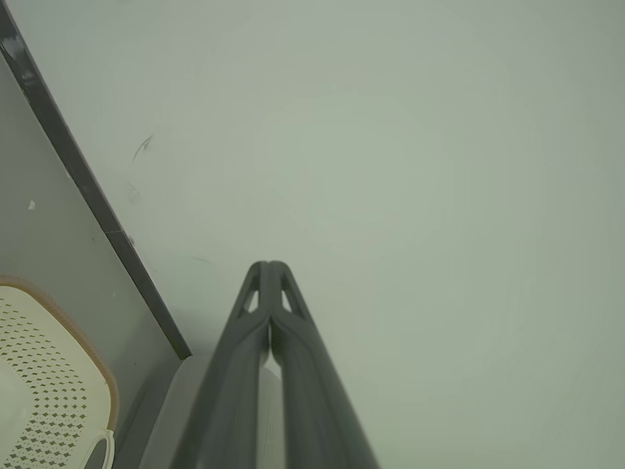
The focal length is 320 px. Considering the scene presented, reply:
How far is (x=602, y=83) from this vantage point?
17.06 inches

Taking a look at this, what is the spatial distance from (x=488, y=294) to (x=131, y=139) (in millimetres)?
699

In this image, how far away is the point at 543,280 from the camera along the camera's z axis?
59.1 centimetres

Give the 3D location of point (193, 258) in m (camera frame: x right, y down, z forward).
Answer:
(-0.248, 0.051, 0.644)

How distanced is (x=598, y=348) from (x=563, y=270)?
0.220m

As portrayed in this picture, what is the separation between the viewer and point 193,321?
0.748 meters

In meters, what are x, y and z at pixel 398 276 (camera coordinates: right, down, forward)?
(0.160, 0.080, 0.619)

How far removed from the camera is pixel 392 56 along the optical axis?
17.21 inches

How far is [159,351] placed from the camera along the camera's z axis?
0.766m

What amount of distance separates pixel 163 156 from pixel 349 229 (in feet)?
1.144

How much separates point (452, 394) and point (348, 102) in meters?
0.724

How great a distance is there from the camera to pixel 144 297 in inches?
28.29

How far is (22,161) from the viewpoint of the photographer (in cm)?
45.4

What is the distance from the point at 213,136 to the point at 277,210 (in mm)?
164

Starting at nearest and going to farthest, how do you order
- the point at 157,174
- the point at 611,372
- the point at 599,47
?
the point at 599,47, the point at 157,174, the point at 611,372

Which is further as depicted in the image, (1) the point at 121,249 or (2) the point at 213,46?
(1) the point at 121,249

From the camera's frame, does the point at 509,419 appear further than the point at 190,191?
Yes

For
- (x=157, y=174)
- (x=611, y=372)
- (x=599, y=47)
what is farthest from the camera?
(x=611, y=372)

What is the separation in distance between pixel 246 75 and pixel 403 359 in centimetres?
66.5

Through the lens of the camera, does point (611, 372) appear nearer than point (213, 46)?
No

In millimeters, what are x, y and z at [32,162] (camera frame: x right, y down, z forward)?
(-463, -122, 474)

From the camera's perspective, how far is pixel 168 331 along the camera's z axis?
77.7 cm

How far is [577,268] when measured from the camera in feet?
1.879
